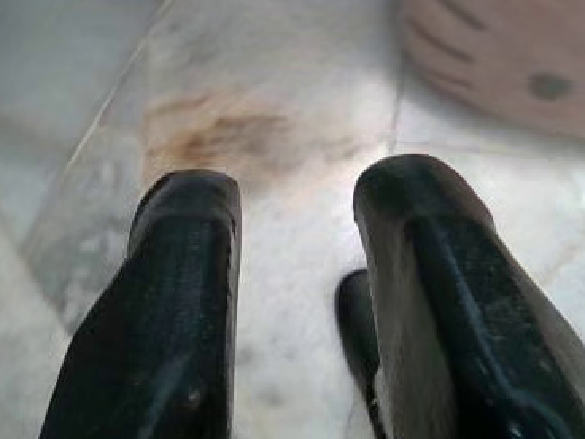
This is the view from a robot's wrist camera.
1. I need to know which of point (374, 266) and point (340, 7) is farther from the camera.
Point (340, 7)
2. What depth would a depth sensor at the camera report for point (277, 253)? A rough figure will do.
675 millimeters
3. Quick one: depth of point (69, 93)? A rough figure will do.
669 millimeters
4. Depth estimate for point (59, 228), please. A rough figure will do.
667 millimeters
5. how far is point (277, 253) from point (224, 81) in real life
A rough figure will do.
189 millimeters
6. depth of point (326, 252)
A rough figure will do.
668 millimeters
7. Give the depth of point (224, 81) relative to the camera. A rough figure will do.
669 millimeters
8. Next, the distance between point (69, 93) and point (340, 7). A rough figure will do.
303 millimeters
